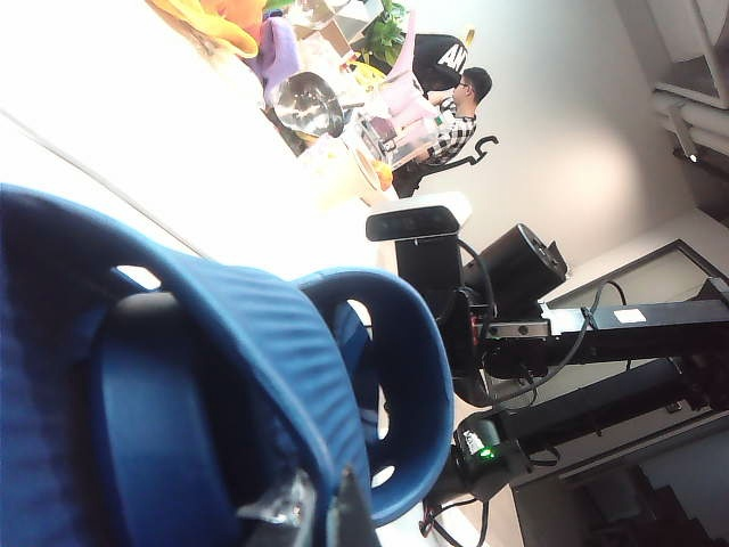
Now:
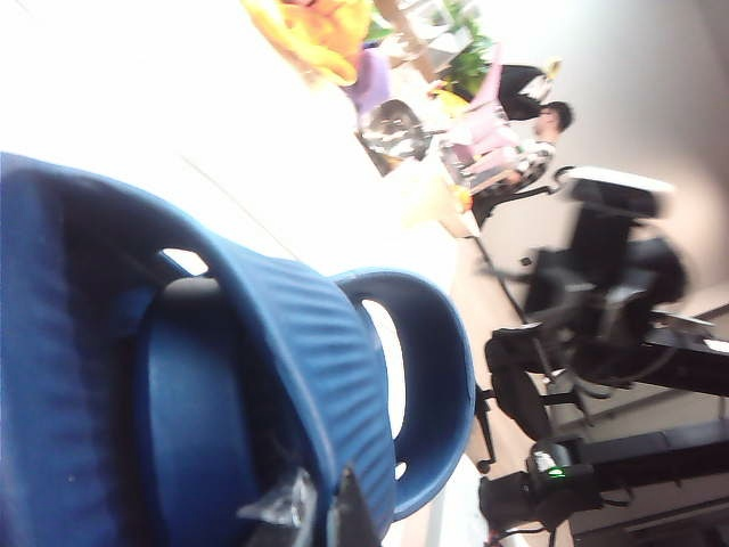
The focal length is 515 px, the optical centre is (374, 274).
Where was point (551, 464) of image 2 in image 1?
[481, 445]
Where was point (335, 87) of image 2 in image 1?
[237, 60]
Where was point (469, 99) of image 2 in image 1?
[386, 70]
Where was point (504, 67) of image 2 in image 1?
[419, 37]
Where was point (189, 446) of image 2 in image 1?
moved
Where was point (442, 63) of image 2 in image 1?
[355, 33]
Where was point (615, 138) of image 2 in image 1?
[531, 106]
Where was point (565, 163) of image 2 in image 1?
[485, 133]
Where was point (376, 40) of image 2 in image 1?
[280, 8]
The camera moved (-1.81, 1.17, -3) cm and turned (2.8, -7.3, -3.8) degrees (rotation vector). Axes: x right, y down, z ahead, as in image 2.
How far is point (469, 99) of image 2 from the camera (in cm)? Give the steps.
Same point in image 1: (386, 70)
Lens distortion: small
With the camera's turn undone = (386, 70) rotated by (-2.8, 7.3, 3.8) degrees = (464, 100)
Shift in x = 464 − 469 = -5 px, too small to triangulate
Depth by eye ≈ 150.4 cm
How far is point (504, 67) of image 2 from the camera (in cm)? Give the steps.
Same point in image 1: (419, 37)
Lens distortion: small
With the camera's turn undone = (419, 37) rotated by (-2.8, 7.3, 3.8) degrees = (499, 68)
Shift in x = 499 − 504 = -5 px, too small to triangulate
Depth by eye ≈ 179.6 cm
